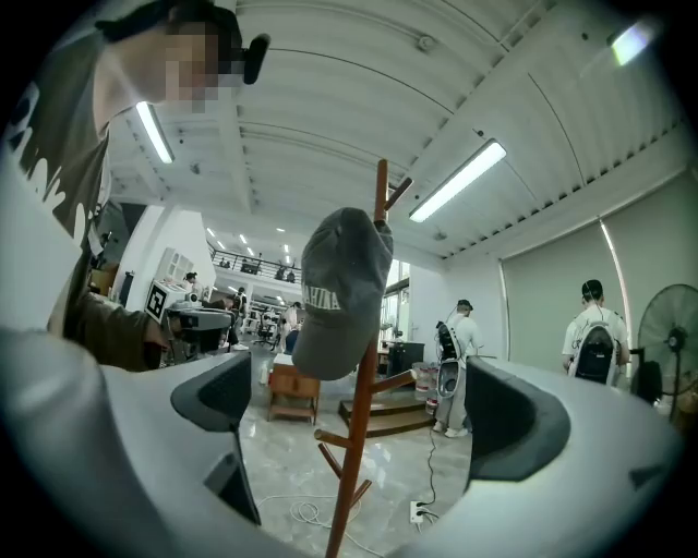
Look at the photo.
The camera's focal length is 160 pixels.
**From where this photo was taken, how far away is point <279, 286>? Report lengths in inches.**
Approx. 220.1 in

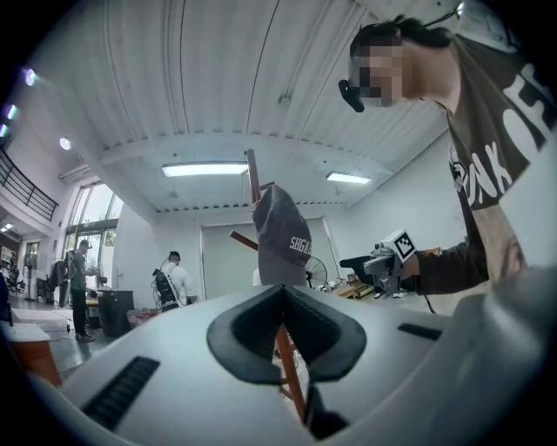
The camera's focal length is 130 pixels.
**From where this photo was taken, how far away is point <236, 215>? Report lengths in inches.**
Approx. 128.1 in

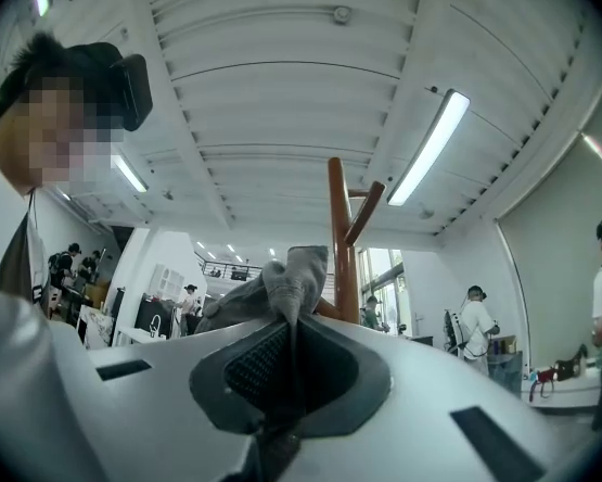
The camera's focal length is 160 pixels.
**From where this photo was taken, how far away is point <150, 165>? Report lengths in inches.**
Approx. 62.9 in

